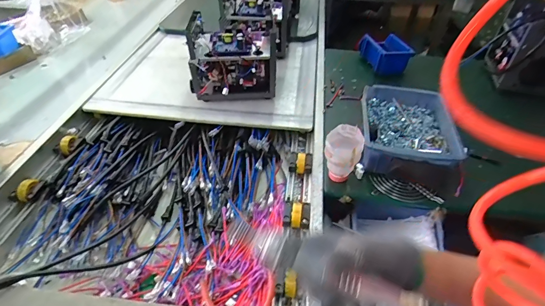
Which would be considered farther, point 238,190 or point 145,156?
point 145,156

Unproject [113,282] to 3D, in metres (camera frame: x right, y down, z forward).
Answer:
(-0.277, 0.227, 0.574)

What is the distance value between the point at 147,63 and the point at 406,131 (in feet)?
2.569

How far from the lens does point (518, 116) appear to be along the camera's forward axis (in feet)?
3.793

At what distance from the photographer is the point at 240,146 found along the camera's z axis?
79.1 cm

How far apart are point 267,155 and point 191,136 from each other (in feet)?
0.655

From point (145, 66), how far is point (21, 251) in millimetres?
615

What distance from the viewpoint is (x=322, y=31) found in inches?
48.26

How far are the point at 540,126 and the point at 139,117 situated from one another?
140.3 centimetres

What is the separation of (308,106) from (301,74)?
184 mm

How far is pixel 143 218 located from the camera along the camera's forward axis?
688 millimetres

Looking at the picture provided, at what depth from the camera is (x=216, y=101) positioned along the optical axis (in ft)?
2.853

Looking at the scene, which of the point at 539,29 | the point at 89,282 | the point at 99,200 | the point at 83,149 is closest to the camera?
the point at 89,282

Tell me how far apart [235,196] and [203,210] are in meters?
0.074

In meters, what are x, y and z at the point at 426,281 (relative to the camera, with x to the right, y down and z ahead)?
(0.180, 0.150, 0.384)

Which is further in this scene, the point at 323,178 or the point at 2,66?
the point at 2,66

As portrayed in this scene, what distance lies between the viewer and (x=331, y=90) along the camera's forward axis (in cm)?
90.9

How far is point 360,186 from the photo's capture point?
0.648 metres

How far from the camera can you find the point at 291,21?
1089mm

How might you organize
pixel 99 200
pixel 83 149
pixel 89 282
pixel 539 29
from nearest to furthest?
pixel 89 282 < pixel 99 200 < pixel 83 149 < pixel 539 29

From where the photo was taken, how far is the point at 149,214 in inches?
27.14

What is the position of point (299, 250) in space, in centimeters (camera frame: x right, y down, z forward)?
(2.9, 10.7, 35.9)
